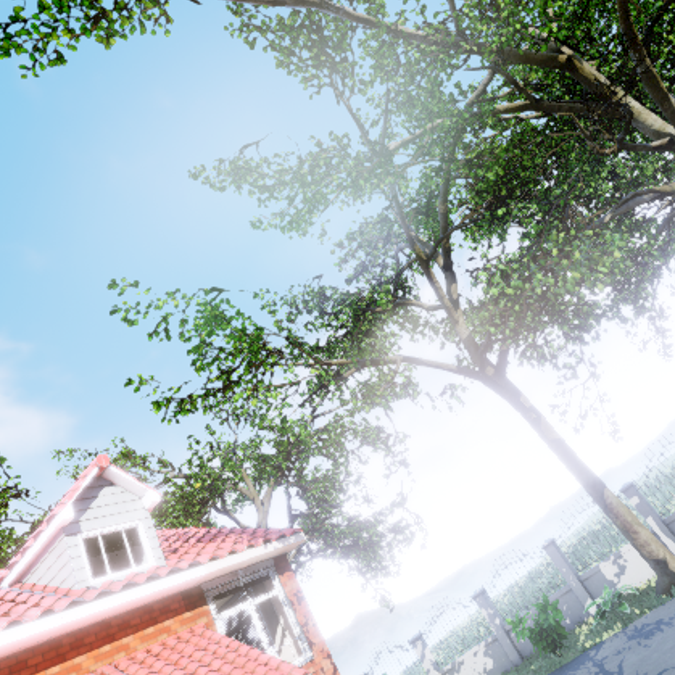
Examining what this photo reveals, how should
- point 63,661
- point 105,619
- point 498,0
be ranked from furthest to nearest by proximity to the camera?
1. point 105,619
2. point 63,661
3. point 498,0

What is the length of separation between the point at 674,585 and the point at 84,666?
1351 centimetres

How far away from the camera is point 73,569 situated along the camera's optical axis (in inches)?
449

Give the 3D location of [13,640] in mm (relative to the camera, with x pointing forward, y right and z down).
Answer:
(9479, -5182, 4870)

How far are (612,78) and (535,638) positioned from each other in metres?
16.4

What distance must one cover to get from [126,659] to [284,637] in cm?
492

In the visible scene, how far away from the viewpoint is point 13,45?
9.93 meters

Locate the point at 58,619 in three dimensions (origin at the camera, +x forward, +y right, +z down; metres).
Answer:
(10.06, -4.77, 4.86)

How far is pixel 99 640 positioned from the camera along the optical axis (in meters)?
10.8

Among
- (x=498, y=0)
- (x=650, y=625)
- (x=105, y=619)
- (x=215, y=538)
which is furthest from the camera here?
(x=215, y=538)

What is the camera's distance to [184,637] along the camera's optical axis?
38.2 ft

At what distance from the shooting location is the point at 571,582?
16571mm

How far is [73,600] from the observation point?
10753mm

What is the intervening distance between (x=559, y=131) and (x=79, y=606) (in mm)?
17042

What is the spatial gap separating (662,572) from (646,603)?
1005mm

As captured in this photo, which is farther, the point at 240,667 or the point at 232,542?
the point at 232,542

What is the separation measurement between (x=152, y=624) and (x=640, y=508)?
13.7 meters

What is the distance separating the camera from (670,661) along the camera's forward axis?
9372 mm

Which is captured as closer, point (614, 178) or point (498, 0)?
point (498, 0)

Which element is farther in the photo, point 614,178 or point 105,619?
point 614,178

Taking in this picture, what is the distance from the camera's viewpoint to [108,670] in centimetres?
1041

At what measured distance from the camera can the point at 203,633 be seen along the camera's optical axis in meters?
11.8

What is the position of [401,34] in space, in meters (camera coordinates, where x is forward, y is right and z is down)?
(12.18, 1.68, -7.61)
